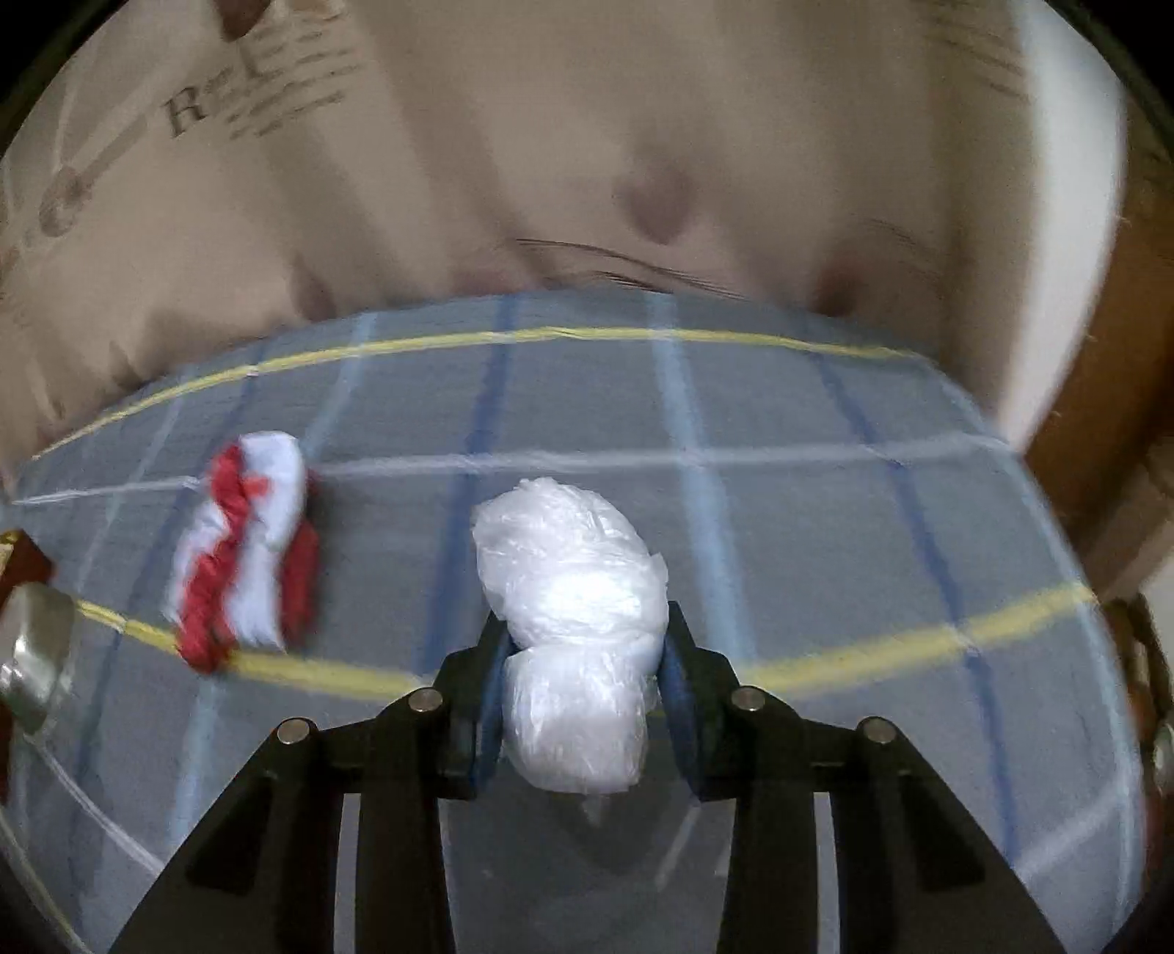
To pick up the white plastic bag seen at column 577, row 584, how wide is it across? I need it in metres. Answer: 0.033
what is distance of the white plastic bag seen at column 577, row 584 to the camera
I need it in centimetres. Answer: 9.6
